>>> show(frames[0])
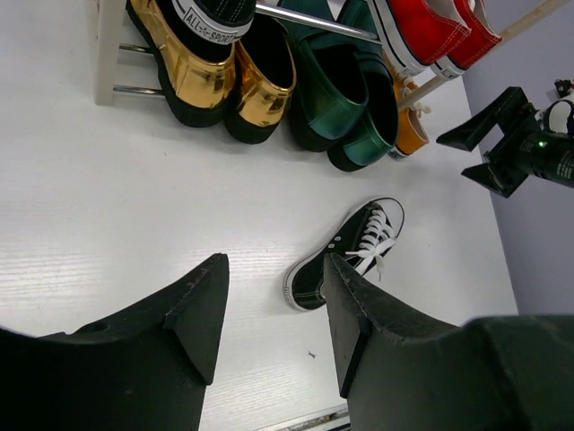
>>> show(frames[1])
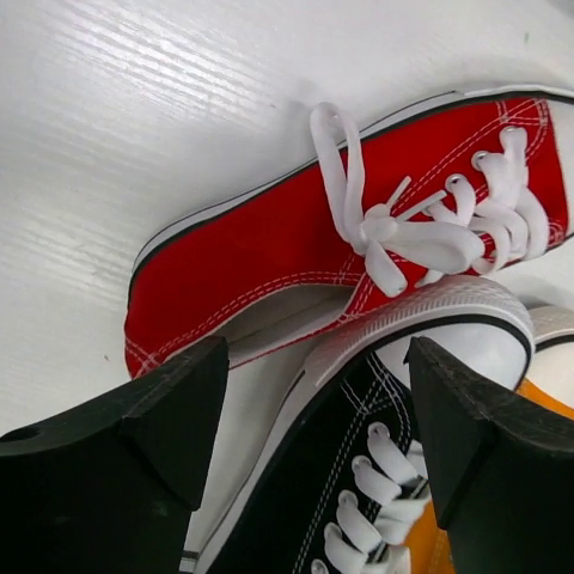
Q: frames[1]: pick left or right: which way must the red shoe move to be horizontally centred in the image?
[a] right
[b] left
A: [b] left
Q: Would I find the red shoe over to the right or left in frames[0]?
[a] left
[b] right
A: [b] right
